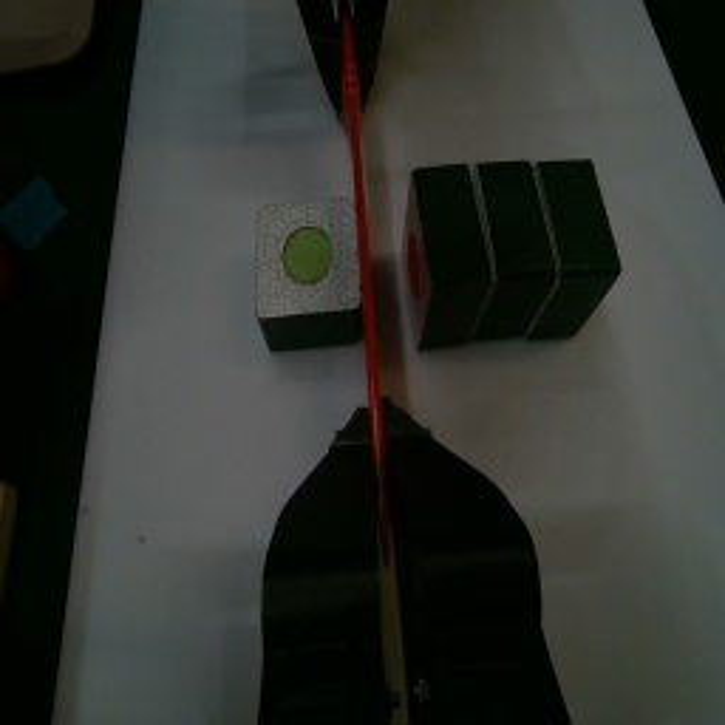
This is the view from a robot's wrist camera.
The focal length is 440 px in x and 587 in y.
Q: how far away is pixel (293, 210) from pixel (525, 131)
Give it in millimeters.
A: 106 millimetres
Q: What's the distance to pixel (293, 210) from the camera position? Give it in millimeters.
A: 147 millimetres
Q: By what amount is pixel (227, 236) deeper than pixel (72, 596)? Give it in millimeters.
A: 35 millimetres
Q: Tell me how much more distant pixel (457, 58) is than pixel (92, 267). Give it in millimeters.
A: 30 millimetres
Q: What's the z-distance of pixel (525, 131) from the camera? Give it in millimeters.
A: 185 millimetres
